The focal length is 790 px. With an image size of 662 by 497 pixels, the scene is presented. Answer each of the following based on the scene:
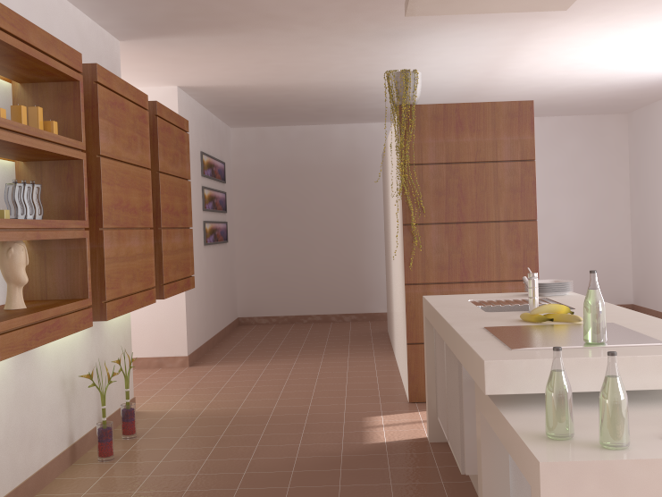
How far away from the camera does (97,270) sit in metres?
3.72

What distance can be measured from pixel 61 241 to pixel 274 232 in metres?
6.59

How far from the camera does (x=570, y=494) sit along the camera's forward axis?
5.95 feet

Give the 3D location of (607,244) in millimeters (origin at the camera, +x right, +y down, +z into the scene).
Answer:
(3495, -51, 9918)

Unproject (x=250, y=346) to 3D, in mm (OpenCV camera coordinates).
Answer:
(-829, 1010, 8217)

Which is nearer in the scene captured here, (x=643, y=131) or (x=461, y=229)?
(x=461, y=229)

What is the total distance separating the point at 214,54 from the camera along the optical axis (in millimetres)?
5811

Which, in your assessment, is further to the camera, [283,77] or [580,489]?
[283,77]

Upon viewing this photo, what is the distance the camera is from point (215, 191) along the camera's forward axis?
8.75m

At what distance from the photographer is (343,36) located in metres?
5.38

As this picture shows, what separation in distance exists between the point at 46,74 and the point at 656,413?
2637 mm

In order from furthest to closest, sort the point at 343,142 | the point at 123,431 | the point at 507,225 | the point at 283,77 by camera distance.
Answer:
1. the point at 343,142
2. the point at 283,77
3. the point at 507,225
4. the point at 123,431

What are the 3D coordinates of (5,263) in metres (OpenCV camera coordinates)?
(-1.24, 0.06, 3.04)

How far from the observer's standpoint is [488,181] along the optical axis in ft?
17.3

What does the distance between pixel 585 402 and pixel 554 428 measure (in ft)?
1.46

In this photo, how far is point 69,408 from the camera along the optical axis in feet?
13.8

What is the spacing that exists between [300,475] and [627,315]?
172 centimetres

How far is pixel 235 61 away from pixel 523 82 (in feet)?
9.44

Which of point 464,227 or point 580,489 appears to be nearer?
point 580,489

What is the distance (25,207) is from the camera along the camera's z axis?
3176mm

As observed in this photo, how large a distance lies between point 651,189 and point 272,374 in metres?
5.25

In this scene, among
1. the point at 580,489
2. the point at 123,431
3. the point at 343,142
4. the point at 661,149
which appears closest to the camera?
the point at 580,489

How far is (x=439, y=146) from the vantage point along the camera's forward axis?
5.27 m
